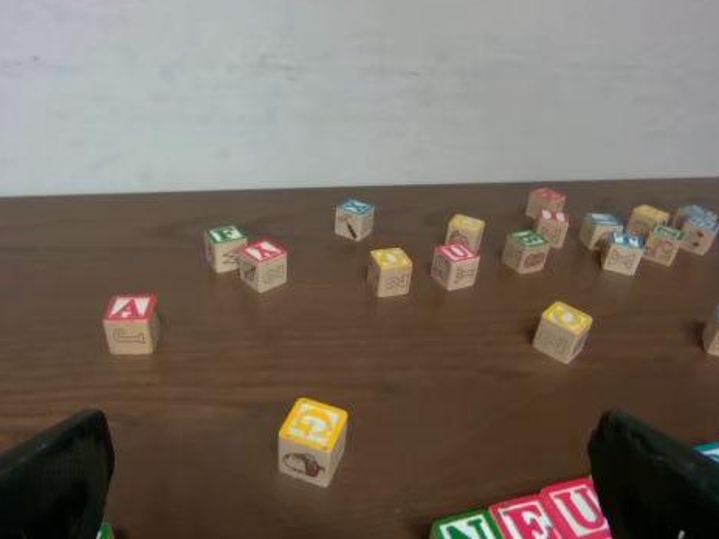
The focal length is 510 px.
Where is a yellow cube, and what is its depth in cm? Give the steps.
Position in the image: (315, 440)
Edge pixels: (299, 477), (323, 404)
Size in pixels = √((323 − 299)² + (477 − 404)²) = 77 px
Real size ≈ 4.1 cm
Depth = focal length × real size / size in pixels = 510 × 4.1 / 77 = 27.2 cm
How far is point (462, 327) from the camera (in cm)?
40.5
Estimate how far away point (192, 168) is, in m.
0.589
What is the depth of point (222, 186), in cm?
60.8
